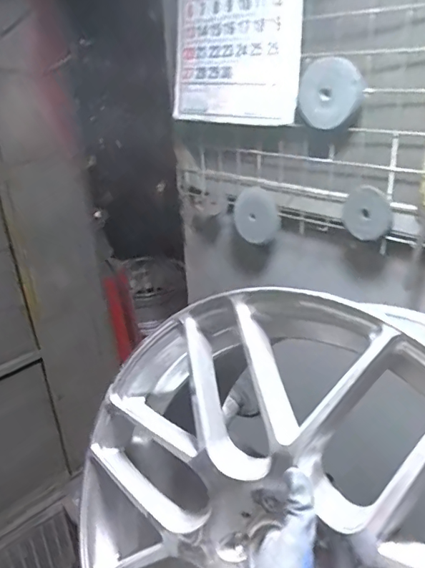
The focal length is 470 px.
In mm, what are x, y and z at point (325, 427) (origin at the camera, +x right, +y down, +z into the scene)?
(100, 127, 412)

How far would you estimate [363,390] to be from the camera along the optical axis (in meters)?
0.399

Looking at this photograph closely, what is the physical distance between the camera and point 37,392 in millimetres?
1586

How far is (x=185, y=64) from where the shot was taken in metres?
0.931

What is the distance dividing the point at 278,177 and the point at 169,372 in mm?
450

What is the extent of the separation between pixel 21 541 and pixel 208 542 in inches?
48.49

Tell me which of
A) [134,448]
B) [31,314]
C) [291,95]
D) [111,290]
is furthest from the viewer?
[111,290]

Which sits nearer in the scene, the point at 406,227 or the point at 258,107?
the point at 406,227

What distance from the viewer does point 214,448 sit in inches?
19.30

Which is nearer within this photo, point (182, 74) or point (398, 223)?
point (398, 223)

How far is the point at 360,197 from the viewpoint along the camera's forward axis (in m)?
0.745

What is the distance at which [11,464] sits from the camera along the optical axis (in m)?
1.547

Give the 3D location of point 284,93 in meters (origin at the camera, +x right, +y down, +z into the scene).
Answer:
(0.120, -0.316, 0.789)

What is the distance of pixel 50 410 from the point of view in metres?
1.625

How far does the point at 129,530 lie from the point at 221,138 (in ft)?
2.262

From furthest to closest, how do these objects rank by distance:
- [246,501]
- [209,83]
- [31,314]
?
[31,314], [209,83], [246,501]

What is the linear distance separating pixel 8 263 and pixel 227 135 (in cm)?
83.0

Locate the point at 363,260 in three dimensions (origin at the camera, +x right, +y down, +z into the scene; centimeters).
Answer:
(25.8, -4.0, 80.5)

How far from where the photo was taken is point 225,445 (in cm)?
49.3

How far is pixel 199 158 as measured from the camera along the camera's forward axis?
995mm

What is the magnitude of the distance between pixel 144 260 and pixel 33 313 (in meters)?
0.903

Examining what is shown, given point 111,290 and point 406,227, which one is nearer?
point 406,227

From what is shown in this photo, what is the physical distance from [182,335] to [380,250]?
1.294 feet
